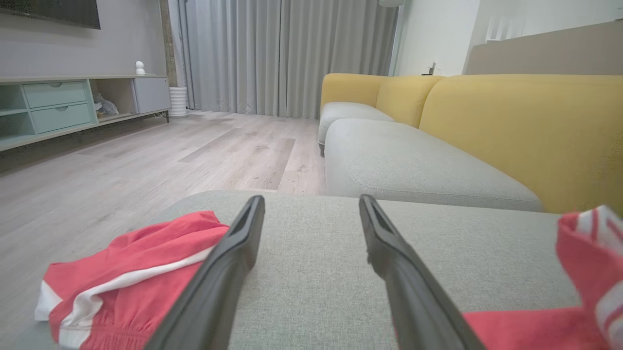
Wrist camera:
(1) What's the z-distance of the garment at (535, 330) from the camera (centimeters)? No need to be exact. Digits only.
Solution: 17
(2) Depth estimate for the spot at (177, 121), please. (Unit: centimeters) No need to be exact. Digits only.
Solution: 279
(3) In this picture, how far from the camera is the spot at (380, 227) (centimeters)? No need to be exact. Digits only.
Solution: 8
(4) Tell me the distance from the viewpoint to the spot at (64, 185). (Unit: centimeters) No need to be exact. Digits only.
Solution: 117
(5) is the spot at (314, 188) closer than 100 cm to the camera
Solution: No
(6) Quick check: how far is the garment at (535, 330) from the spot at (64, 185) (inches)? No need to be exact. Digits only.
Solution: 70
